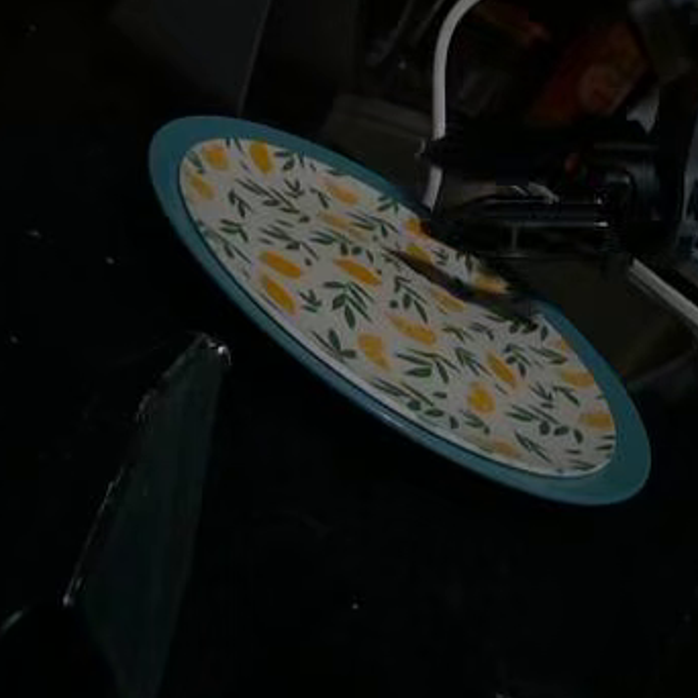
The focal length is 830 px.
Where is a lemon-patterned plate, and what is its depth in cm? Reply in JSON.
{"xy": [301, 231], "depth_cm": 30.2}
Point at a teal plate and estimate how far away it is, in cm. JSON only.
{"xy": [623, 476], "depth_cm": 26.9}
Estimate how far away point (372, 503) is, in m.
0.21
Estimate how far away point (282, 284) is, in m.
0.26
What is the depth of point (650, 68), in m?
0.34
